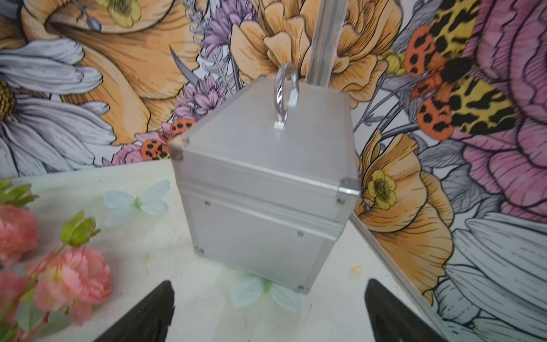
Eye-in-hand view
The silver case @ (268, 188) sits 2.9 inches from the gripper's fingertips.
